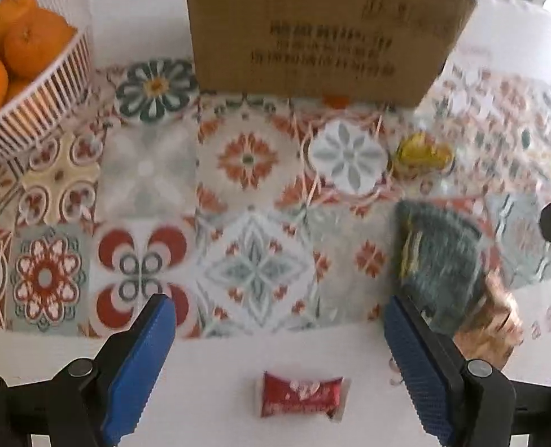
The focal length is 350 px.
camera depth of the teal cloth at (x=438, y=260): 9.8 in
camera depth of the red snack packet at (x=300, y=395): 8.7 in
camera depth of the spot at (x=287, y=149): 12.3 in
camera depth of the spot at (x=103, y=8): 15.3 in
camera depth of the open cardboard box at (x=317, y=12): 9.1 in
